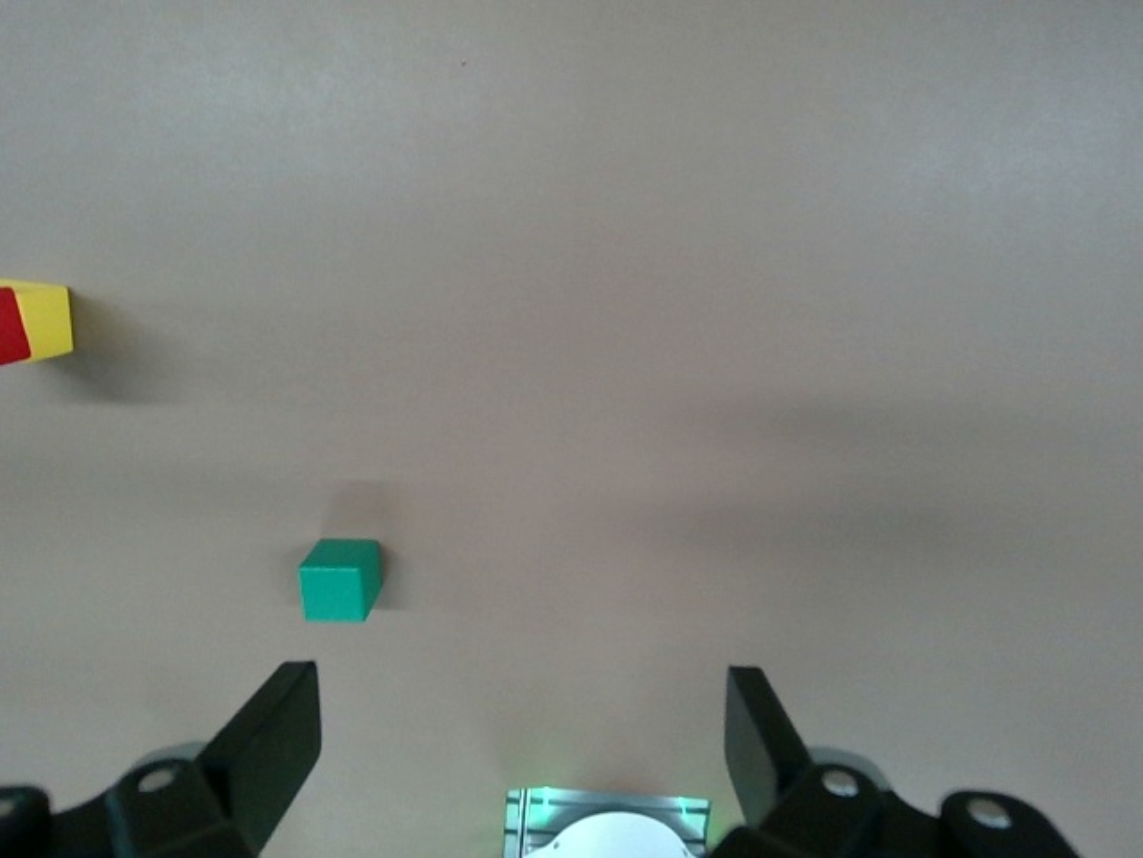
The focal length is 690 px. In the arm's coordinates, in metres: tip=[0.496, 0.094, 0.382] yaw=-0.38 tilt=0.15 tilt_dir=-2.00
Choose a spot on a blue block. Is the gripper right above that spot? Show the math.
Blue block: at (340, 576)
Spot straight below the gripper: (560, 376)
Error right in the image ≈ -0.171 m
Error up in the image ≈ -0.147 m
Image right, in the arm's axes = (cos(yaw), sin(yaw)) = (cos(-0.38), sin(-0.38)) = (0.929, -0.371)
Image up, in the arm's axes = (-sin(yaw), cos(yaw)) = (0.371, 0.929)
Move = error right × image right + error up × image up = -0.171 × (0.929, -0.371) + (-0.147) × (0.371, 0.929) = (-0.213, -0.073) m
Goal = tip + move = (0.496, 0.094) + (-0.213, -0.073) = (0.283, 0.021) m
Length of the move = √((-0.213)² + (-0.073)²) = 0.225 m
Lined up (within 0.02 m)? 0.225 ≥ 0.02, so no
